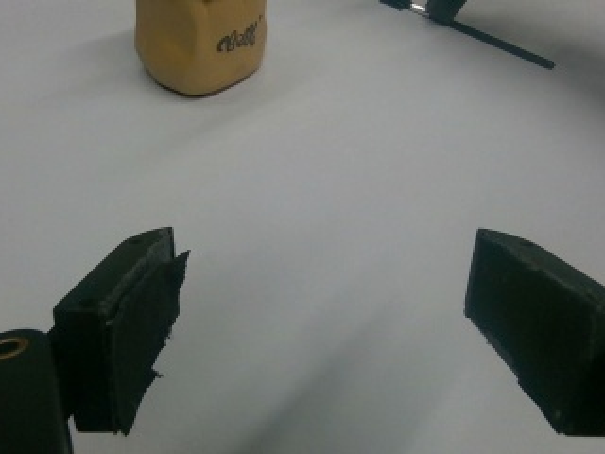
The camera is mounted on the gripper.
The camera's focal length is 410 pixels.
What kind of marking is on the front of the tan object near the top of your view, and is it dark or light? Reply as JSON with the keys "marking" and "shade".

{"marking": "stylized lettering", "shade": "dark"}

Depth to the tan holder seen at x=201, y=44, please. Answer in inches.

Somewhere near 9.1 inches.

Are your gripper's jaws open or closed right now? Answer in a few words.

They are open.

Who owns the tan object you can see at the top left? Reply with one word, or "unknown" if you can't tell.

Unknown

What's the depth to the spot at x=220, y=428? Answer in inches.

I'd estimate 5.7 inches.

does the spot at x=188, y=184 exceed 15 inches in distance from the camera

Nope

